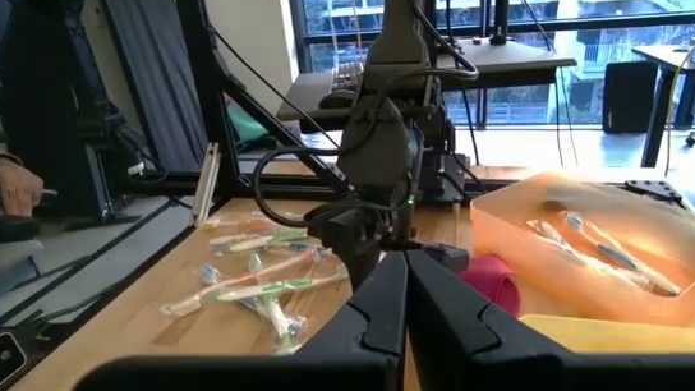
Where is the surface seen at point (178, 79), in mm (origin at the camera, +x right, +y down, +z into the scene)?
(-1221, -837, 3051)

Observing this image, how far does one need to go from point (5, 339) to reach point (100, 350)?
8.2cm

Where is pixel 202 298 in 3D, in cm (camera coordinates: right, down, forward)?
(-17.4, 12.4, 50.9)

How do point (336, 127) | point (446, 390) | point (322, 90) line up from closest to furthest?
point (446, 390), point (336, 127), point (322, 90)

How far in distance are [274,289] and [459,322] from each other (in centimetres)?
45.8

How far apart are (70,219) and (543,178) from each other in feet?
10.370

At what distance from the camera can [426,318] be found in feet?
0.256

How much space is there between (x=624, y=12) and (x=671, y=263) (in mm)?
3525

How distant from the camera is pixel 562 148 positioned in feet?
10.278

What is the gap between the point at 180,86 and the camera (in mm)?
3080

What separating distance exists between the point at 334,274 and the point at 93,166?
108.37 inches

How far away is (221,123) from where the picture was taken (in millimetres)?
730

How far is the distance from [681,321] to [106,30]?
3.078m

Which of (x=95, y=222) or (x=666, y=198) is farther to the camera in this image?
(x=95, y=222)

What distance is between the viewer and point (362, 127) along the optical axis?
0.356 metres

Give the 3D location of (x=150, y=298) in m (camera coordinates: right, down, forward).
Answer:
(-0.247, 0.130, 0.533)

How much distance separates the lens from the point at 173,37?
297.2 centimetres

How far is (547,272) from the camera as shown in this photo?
45.9 centimetres

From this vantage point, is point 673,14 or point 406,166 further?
point 673,14

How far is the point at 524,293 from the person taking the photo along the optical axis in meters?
0.466

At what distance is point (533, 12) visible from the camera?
10.216 ft

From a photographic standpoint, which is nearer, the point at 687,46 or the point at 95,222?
the point at 687,46

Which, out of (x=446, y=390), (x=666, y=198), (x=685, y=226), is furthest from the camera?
(x=666, y=198)
